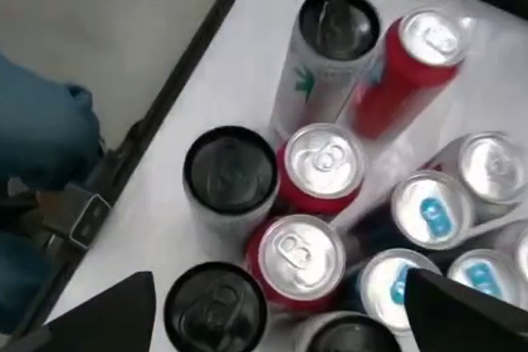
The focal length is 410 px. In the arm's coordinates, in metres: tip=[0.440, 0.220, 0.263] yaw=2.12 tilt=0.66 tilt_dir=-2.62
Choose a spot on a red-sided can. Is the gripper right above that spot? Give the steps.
Red-sided can: at (297, 253)
Spot straight below the gripper: (258, 324)
Gap right in the picture ~ 0.026 m
Gap up in the picture ~ 0.045 m
Picture right, in the arm's axes = (cos(yaw), sin(yaw)) = (cos(2.12), sin(2.12)) = (-0.522, 0.853)
Picture up, in the arm's axes = (-sin(yaw), cos(yaw)) = (-0.853, -0.522)
Move = gap right * picture right + gap up * picture up = 0.026 * (-0.522, 0.853) + 0.045 * (-0.853, -0.522) = (-0.052, -0.001) m
Goal = tip + move = (0.440, 0.220) + (-0.052, -0.001) = (0.388, 0.219) m
Length of the move = sqrt((-0.052)**2 + (-0.001)**2) = 0.052 m
Lined up (within 0.02 m)? 0.052 >= 0.02, so no
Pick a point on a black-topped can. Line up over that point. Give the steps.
Black-topped can: at (215, 307)
Spot straight below the gripper: (258, 324)
Gap right in the picture ~ -0.023 m
Gap up in the picture ~ 0.008 m
Picture right, in the arm's axes = (cos(yaw), sin(yaw)) = (cos(2.12), sin(2.12)) = (-0.522, 0.853)
Picture up, in the arm's axes = (-sin(yaw), cos(yaw)) = (-0.853, -0.522)
Move = gap right * picture right + gap up * picture up = -0.023 * (-0.522, 0.853) + 0.008 * (-0.853, -0.522) = (0.005, -0.024) m
Goal = tip + move = (0.440, 0.220) + (0.005, -0.024) = (0.445, 0.196) m
Length of the move = sqrt(0.005**2 + (-0.024)**2) = 0.025 m
Lined up already (within 0.02 m)? 0.025 >= 0.02, so no
